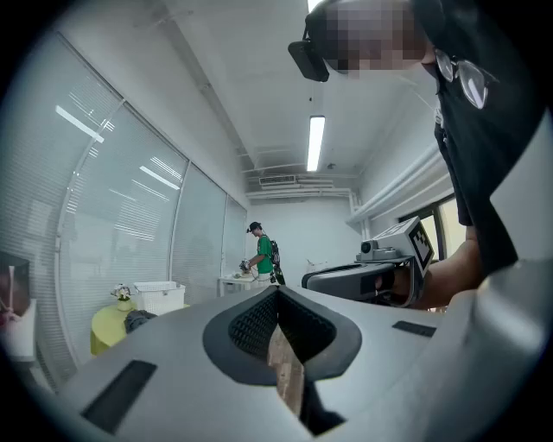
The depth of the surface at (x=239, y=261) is 2.9 m.
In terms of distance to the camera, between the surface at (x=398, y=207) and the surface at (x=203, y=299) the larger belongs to the surface at (x=398, y=207).
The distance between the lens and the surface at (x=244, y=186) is 3.3 m.
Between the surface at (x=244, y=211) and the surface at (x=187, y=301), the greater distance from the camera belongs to the surface at (x=244, y=211).
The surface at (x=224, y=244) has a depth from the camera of 2.3 m.
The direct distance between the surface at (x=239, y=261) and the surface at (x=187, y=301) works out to 1.6 m.
